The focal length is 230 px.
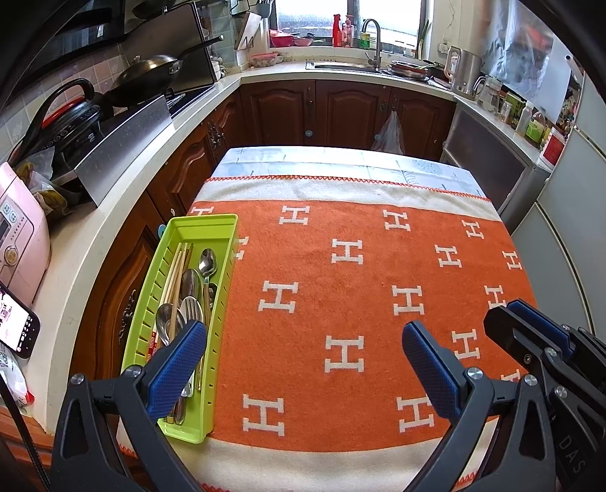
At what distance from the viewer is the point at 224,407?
0.701 feet

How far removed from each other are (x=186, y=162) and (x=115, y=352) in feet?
1.662

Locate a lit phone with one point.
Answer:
(17, 326)

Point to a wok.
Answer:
(146, 74)

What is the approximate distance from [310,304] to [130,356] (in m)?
0.242

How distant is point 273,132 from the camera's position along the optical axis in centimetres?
107.8

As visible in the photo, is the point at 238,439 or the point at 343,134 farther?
the point at 343,134

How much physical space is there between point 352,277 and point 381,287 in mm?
43

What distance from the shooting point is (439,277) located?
0.307m

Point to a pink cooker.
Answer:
[21,242]

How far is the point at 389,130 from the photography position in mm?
1001

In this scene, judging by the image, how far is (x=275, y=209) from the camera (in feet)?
1.290

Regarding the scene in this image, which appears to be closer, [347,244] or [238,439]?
[238,439]

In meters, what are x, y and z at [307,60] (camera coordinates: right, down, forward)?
(0.038, -1.274, 1.113)

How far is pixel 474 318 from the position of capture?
264mm

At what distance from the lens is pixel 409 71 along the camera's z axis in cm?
87.9

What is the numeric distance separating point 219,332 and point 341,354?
0.146 meters

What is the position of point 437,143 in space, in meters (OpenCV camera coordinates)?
(0.772, -0.644, 1.045)

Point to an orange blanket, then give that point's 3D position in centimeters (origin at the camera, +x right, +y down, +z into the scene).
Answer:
(341,303), at (5.1, 6.0, 29.1)

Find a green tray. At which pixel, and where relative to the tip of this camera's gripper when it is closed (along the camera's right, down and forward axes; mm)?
(224,273), offset (-93, -15, 137)

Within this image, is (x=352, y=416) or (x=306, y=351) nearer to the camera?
(x=352, y=416)

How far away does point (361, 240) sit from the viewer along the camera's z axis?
0.350 m
